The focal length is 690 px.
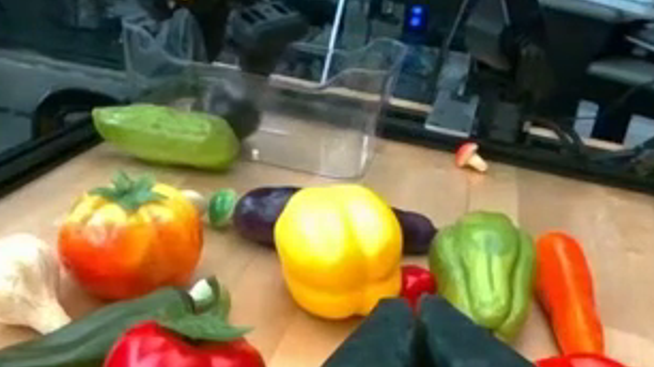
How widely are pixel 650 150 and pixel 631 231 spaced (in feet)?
0.467

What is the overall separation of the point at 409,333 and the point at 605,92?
108.8cm

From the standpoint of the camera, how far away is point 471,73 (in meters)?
0.754

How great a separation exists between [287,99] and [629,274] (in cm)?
32.5

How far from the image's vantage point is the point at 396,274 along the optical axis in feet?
1.383

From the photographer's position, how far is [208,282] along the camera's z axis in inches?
15.79

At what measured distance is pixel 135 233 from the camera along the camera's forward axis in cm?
39.1

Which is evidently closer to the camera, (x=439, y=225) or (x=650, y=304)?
(x=650, y=304)

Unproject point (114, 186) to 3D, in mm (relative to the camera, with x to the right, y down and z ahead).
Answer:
(-126, 2, 416)

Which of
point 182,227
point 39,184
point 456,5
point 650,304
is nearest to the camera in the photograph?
point 182,227

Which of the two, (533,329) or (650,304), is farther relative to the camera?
(650,304)

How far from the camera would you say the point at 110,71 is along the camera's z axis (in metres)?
3.587

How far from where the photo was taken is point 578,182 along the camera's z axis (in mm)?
729

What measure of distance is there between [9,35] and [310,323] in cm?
374.3

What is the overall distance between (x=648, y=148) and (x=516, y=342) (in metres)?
0.397

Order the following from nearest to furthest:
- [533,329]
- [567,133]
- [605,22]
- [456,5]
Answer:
[533,329] → [567,133] → [605,22] → [456,5]

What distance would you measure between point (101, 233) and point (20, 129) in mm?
2882

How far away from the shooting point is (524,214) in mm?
627

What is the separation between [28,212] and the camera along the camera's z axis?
504mm

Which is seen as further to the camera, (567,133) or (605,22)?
(605,22)

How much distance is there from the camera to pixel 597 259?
1.839 ft

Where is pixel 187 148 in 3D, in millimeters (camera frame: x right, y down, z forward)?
(-119, -30, 597)

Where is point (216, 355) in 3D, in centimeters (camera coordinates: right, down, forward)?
(-4.6, 7.2, 28.9)
